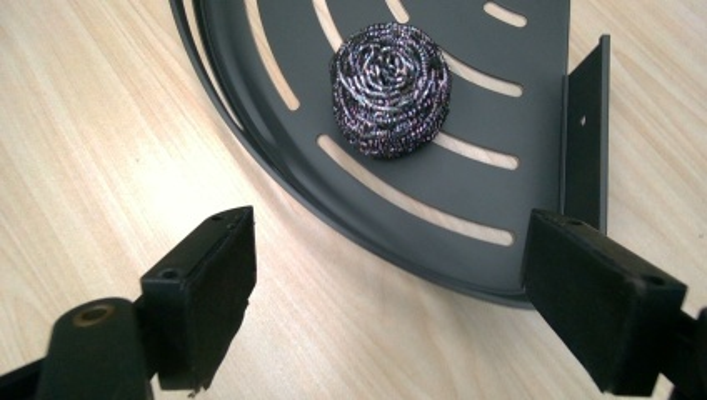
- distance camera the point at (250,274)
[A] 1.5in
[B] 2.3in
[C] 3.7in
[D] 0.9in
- C
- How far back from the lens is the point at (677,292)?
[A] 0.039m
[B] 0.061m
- B
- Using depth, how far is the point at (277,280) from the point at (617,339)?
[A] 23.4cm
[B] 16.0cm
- B
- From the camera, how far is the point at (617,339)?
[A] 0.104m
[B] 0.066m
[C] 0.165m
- B
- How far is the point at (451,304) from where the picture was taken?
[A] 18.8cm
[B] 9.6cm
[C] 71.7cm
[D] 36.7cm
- A
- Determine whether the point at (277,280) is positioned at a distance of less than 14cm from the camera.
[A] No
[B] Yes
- A
